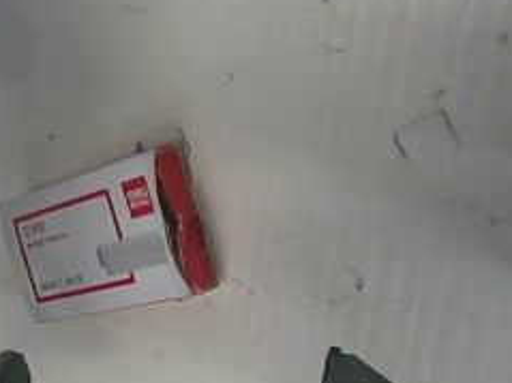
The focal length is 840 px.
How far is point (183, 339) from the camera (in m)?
0.236
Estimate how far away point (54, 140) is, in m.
0.249
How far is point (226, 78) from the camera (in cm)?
20.4
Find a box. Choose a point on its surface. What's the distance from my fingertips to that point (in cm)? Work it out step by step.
Where the fingertips would meet: at (177, 365), depth ≈ 14.9 cm
Box: at (108, 238), depth ≈ 23.2 cm
Forward = object depth - fingertip depth = 23.2 - 14.9 = 8.3 cm
Right of the fingertips ≈ -2.0 cm
Down from the fingertips ≈ -2.6 cm
Total distance = √(forward² + right² + down²) = √(8.3² + (-2.0)² + (-2.6)²) = 8.9 cm
